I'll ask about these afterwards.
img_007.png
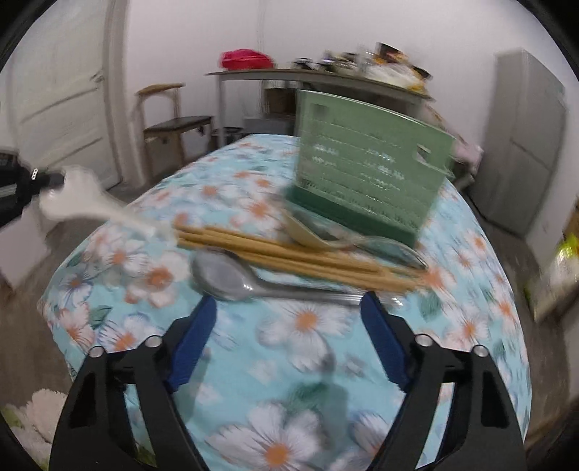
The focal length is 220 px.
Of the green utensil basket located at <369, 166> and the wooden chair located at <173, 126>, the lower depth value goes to the green utensil basket.
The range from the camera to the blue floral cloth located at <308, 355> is 13.9 cm.
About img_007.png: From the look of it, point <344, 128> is 19.9 cm from the camera.
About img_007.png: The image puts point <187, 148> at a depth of 167.0 cm.
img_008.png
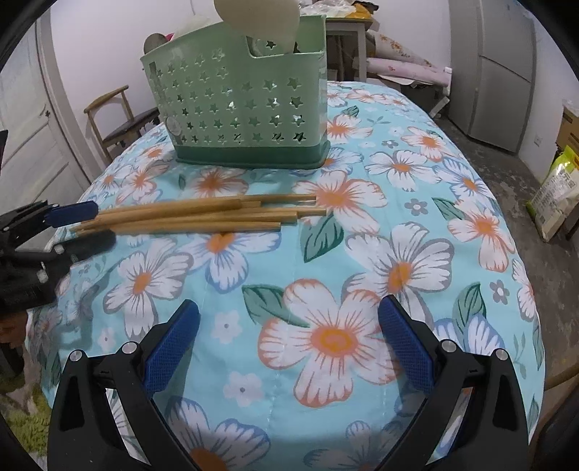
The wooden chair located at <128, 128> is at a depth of 94.4 cm.
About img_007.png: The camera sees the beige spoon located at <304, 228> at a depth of 20.0 cm.
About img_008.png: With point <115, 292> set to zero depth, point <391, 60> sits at 106.4 cm.
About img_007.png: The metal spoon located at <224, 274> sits 17.7 cm from the camera.
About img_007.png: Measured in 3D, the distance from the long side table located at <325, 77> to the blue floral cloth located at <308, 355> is 109.5 cm.
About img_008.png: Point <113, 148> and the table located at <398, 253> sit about 170.5 cm from each other.
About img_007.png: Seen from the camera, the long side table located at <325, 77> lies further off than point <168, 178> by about 48.3 cm.
